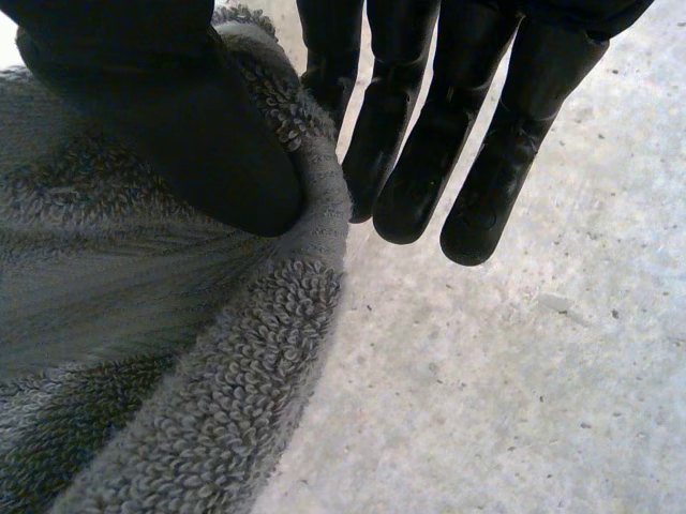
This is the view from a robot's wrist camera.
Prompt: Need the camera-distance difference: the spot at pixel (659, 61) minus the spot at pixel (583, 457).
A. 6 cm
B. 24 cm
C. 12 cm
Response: C

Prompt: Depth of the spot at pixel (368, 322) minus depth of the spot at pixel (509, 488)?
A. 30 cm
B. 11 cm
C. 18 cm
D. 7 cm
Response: B

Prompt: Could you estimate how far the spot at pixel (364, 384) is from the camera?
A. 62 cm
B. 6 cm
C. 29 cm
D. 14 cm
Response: A

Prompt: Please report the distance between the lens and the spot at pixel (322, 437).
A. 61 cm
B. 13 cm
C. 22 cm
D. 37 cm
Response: A

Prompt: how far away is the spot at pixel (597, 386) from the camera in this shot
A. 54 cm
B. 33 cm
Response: A

